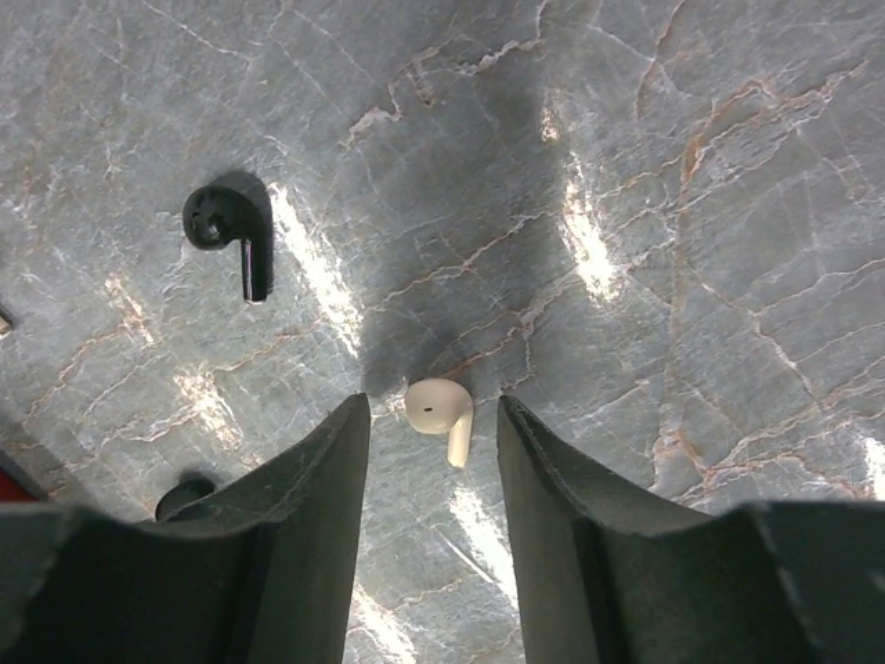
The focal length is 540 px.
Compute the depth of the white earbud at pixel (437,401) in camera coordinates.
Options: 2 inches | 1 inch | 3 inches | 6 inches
6 inches
